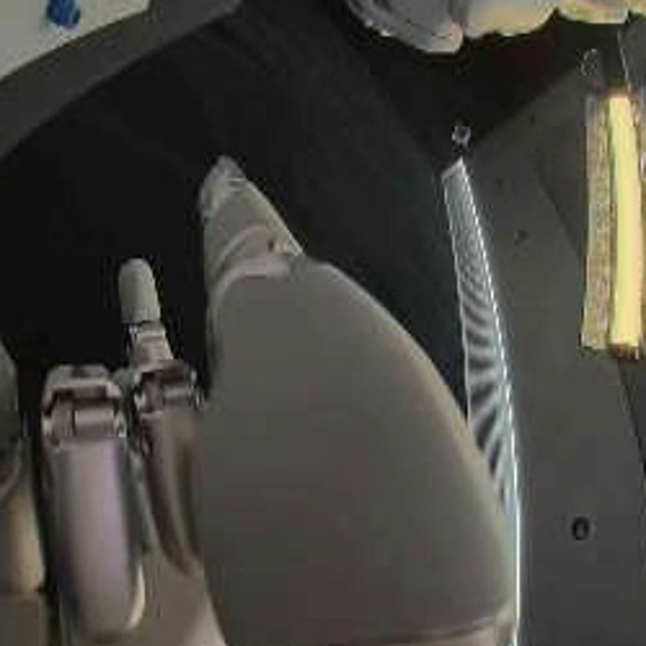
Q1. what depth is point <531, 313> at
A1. 5.3 feet

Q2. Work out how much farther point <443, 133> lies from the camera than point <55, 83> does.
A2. 7.1 feet

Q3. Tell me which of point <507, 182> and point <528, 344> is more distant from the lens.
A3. point <507, 182>

